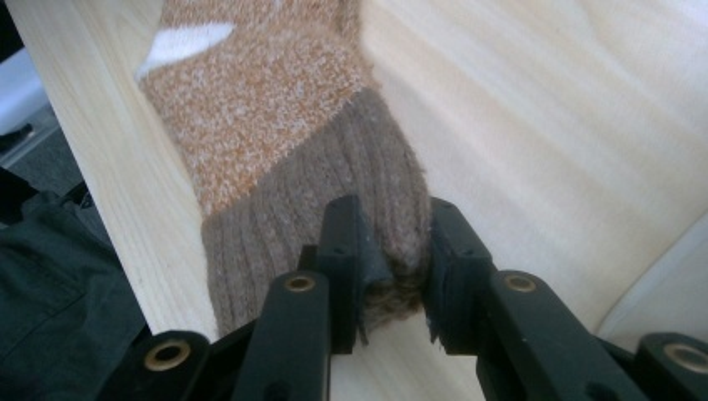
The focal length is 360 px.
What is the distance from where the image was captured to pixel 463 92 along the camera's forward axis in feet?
0.562

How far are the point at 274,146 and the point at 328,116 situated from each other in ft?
0.093

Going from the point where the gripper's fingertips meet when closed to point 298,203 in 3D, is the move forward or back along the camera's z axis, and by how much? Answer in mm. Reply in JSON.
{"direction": "forward", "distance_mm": 33}

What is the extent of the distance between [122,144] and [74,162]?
111.8cm

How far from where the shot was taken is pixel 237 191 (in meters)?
0.165

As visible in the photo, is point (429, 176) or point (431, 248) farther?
point (429, 176)

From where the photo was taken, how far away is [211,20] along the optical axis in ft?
0.652

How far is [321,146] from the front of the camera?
15.5 cm

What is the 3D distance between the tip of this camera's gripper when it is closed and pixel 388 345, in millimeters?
60

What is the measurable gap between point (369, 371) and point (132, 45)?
245mm

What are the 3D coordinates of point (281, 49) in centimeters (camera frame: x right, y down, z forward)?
(-3.6, -7.5, 18.0)

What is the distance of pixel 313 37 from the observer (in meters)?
0.178

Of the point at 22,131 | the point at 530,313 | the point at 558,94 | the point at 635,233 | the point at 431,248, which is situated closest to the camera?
the point at 530,313

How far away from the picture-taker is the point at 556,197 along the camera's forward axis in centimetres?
14.7

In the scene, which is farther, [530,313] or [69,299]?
[69,299]

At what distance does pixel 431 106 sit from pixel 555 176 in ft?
0.205

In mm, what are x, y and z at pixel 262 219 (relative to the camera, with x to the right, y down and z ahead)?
(-38, 8, 152)

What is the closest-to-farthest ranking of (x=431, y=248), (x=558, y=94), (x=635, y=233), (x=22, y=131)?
(x=431, y=248) → (x=635, y=233) → (x=558, y=94) → (x=22, y=131)

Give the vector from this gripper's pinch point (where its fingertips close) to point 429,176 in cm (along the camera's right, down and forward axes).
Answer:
(2.5, -1.7, 4.9)

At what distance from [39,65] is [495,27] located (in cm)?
29.6

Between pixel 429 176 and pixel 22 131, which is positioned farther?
pixel 22 131

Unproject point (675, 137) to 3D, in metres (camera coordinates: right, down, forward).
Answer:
(0.129, -0.025, 0.144)

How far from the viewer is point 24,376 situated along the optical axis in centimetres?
23.8

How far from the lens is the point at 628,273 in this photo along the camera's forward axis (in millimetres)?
133

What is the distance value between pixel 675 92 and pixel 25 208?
1.627 feet

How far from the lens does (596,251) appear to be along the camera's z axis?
0.450 feet

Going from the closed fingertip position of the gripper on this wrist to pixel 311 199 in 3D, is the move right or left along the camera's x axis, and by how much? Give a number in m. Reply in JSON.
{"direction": "left", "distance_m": 0.025}
